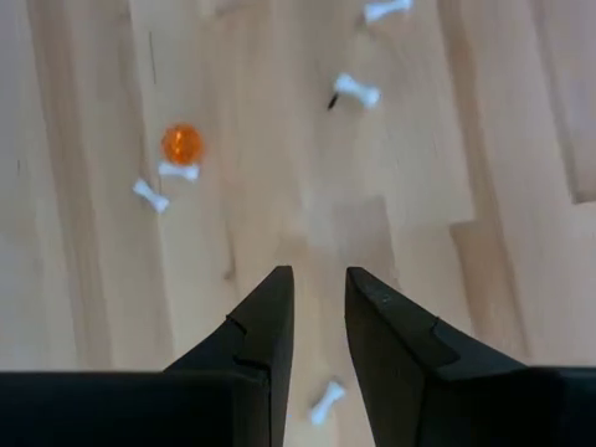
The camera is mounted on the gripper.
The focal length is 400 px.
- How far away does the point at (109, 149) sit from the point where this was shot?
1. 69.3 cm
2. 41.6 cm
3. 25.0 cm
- 3
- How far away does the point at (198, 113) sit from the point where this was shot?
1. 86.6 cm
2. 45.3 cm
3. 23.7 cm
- 3
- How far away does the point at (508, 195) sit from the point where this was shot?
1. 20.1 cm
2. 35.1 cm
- 1
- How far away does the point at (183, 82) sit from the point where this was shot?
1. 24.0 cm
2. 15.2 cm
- 1
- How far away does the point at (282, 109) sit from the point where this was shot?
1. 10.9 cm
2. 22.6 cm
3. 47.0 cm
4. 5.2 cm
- 2
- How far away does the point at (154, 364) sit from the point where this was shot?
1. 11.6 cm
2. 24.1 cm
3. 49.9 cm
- 2
